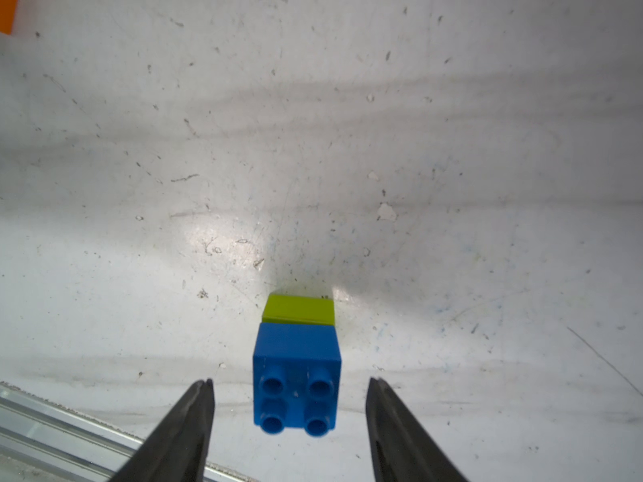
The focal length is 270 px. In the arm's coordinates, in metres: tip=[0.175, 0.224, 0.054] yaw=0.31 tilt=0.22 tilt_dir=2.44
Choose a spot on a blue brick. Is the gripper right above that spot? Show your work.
Blue brick: pixel (297, 376)
Where the gripper would land: (293, 390)
Error right in the picture ≈ 0.002 m
Error up in the picture ≈ 0.005 m
Picture right, in the arm's axes = (cos(yaw), sin(yaw)) = (cos(0.31), sin(0.31)) = (0.952, 0.305)
Picture up, in the arm's axes = (-sin(yaw), cos(yaw)) = (-0.305, 0.952)
Move = error right × picture right + error up × picture up = 0.002 × (0.952, 0.305) + 0.005 × (-0.305, 0.952) = (0.000, 0.005) m
Goal = tip + move = (0.175, 0.224) + (0.000, 0.005) = (0.175, 0.229) m
Length of the move = √(0.000² + 0.005²) = 0.005 m
Lined up (within 0.02 m)? 0.005 < 0.02, so yes
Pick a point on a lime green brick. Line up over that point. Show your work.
Lime green brick: pixel (299, 308)
Where the gripper would land: (293, 390)
Error right in the picture ≈ -0.001 m
Error up in the picture ≈ 0.014 m
Picture right, in the arm's axes = (cos(yaw), sin(yaw)) = (cos(0.31), sin(0.31)) = (0.952, 0.305)
Picture up, in the arm's axes = (-sin(yaw), cos(yaw)) = (-0.305, 0.952)
Move = error right × picture right + error up × picture up = -0.001 × (0.952, 0.305) + 0.014 × (-0.305, 0.952) = (-0.005, 0.013) m
Goal = tip + move = (0.175, 0.224) + (-0.005, 0.013) = (0.170, 0.237) m
Length of the move = √((-0.005)² + 0.013²) = 0.014 m
Lined up before moving (within 0.02 m)? 0.014 < 0.02, so yes
